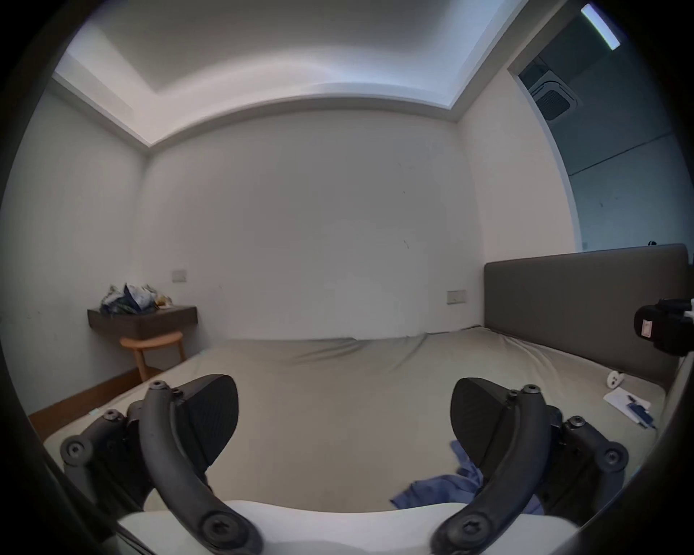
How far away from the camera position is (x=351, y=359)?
1.03 meters

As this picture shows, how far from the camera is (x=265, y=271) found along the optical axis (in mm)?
1362

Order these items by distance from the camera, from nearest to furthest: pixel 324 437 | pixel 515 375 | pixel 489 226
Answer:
pixel 324 437
pixel 515 375
pixel 489 226

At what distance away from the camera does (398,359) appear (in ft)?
3.23

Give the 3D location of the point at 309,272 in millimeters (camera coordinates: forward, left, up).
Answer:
(1374, 257, 44)

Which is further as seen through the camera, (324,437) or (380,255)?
(380,255)

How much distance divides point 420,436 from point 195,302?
1.69 m

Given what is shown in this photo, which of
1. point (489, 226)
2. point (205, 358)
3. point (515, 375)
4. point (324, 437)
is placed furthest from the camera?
point (489, 226)

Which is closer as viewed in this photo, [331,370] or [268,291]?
[331,370]

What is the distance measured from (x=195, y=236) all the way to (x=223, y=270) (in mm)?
404

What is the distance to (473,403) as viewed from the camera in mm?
69

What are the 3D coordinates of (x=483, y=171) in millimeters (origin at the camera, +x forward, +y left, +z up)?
(1280, -1094, 866)

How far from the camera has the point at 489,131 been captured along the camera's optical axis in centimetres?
106.2

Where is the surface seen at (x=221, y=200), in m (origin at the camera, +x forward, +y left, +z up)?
(1.345, 0.985, 0.614)

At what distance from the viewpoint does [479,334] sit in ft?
4.00

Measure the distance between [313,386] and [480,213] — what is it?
170.0 centimetres

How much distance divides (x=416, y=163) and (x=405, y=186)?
25.0cm

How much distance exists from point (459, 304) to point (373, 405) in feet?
3.76

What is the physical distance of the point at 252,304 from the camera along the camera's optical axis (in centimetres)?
135.8

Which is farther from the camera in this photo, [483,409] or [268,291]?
[268,291]

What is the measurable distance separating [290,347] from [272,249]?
26.55 inches

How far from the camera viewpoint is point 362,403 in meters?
0.62

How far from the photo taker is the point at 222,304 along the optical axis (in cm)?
134.9
